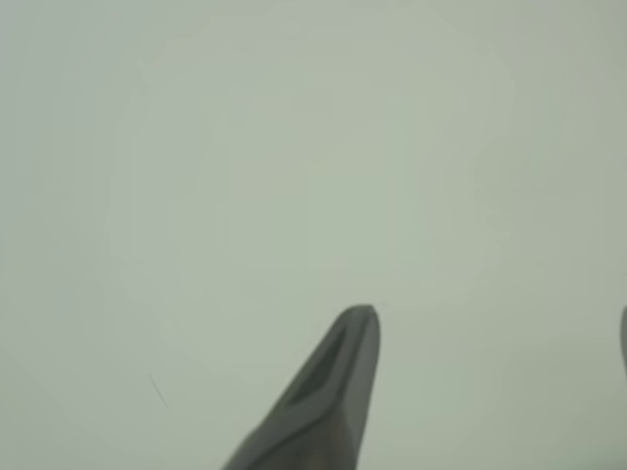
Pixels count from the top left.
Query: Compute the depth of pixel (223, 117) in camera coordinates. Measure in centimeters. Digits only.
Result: 69.6
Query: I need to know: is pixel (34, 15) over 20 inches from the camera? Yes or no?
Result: Yes.
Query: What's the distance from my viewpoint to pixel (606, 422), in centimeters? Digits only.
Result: 93.7
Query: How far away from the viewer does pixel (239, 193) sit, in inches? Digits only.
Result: 29.3
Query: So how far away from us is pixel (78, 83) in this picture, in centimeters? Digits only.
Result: 68.2
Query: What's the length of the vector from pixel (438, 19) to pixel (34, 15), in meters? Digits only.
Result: 0.370
